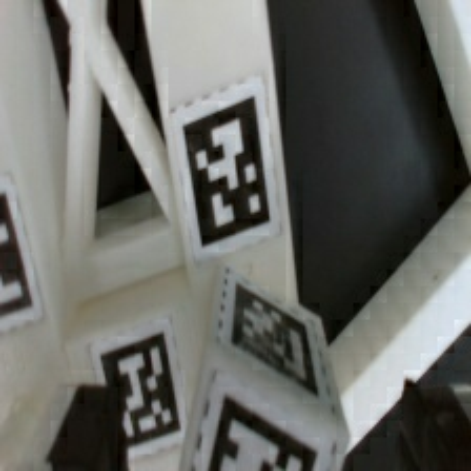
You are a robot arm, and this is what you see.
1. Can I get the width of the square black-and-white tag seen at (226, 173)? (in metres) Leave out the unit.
0.025
